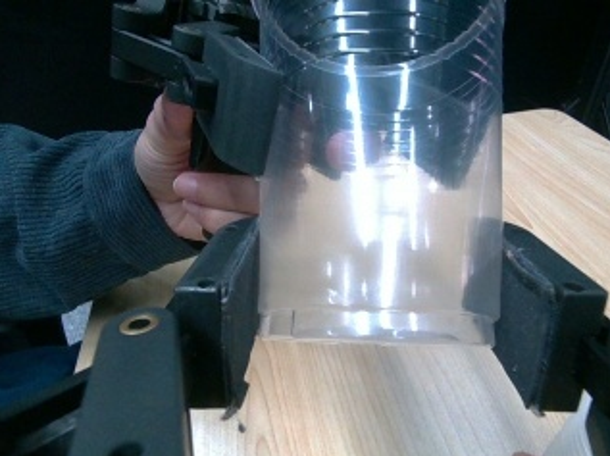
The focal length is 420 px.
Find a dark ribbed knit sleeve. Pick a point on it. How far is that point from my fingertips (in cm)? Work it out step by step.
Where the fingertips would meet: at (359, 254), depth ≈ 11.2 cm
Dark ribbed knit sleeve: at (43, 226), depth ≈ 25.6 cm
Ahead = object depth - fingertip depth = 25.6 - 11.2 = 14.4 cm
Right of the fingertips ≈ -18.3 cm
Down from the fingertips ≈ -0.9 cm
Total distance = √(ahead² + right² + down²) = √(14.4² + (-18.3)² + (-0.9)²) = 23.3 cm
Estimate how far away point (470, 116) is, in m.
0.077
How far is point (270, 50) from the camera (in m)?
0.080
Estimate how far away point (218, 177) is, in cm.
19.3
